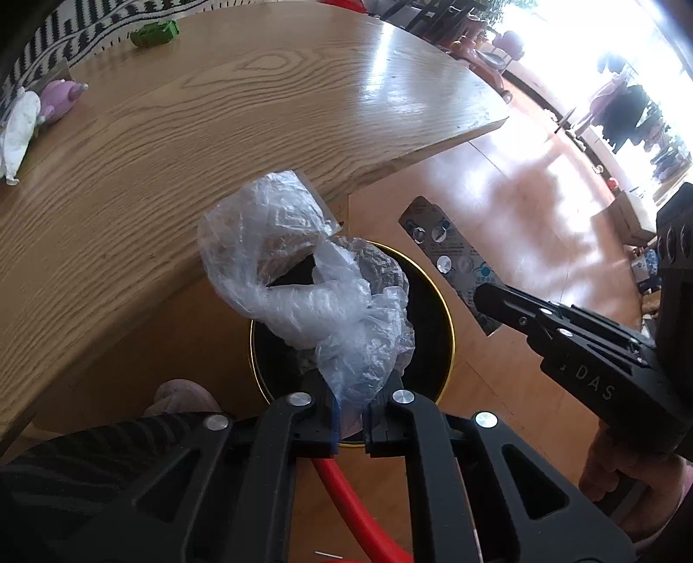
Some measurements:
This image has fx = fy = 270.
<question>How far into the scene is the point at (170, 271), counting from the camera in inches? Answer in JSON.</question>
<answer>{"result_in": 3.5}</answer>
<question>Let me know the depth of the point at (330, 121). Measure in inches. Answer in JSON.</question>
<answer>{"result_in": 5.6}</answer>
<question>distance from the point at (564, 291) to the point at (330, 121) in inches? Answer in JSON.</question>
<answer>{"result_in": 46.3}</answer>
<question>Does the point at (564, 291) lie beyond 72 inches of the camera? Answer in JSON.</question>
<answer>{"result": false}</answer>
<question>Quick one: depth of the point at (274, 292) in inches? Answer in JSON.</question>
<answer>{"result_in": 3.7}</answer>
